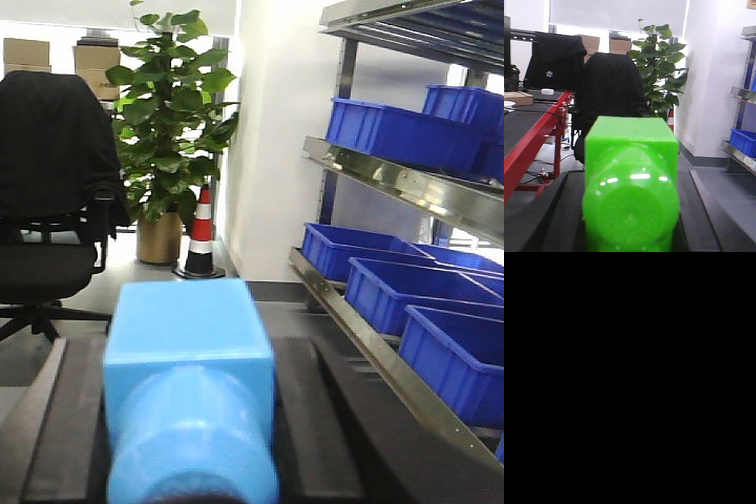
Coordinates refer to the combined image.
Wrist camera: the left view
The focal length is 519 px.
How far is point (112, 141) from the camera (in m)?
2.274
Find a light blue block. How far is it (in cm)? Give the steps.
Position in the image: (183, 332)
Endpoints: (105, 396), (273, 390)
Size in the image = √((273 − 105)² + (396 − 390)²) = 168 px
Real size ≈ 2.8 cm
Distance from the camera = focal length × real size / size in the image = 519 × 2.8 / 168 = 8.6 cm
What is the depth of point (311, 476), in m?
0.074
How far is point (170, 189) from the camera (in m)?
2.861
